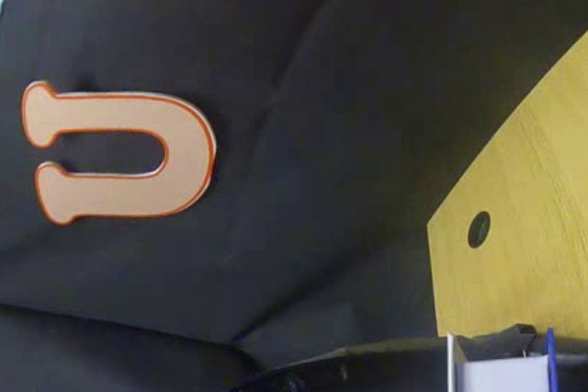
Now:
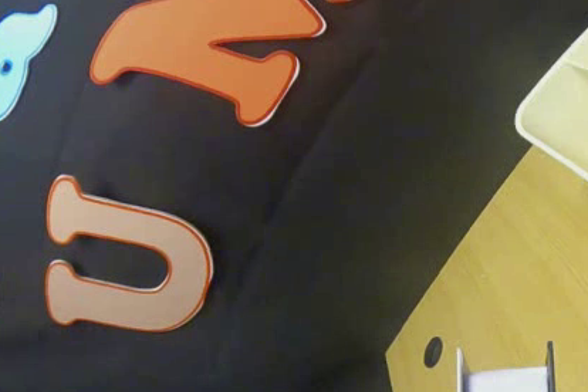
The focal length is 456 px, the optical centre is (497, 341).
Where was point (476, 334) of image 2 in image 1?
[531, 211]
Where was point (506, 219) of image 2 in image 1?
[577, 78]
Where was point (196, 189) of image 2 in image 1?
[186, 64]
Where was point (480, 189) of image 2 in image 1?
[546, 42]
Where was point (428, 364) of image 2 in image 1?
[472, 243]
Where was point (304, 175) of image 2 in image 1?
[318, 27]
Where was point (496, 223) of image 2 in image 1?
[564, 82]
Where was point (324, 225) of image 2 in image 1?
[347, 82]
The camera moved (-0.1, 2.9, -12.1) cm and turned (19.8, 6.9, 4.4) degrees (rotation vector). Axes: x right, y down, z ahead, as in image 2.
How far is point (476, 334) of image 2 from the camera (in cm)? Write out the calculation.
Match in image 1: (531, 211)
Lens distortion: too large to triangulate
Depth by eye ≈ 67.5 cm
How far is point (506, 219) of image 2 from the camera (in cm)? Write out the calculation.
Match in image 1: (577, 78)
Lens distortion: too large to triangulate
Depth by eye ≈ 68.9 cm
